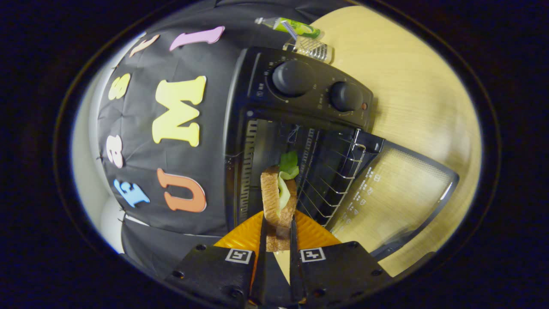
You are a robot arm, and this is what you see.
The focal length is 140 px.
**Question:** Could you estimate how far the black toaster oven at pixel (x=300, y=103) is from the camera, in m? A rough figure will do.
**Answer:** 0.11

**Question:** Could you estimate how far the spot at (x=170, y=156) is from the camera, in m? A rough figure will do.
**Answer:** 0.51

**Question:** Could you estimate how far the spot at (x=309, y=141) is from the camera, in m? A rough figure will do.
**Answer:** 0.25

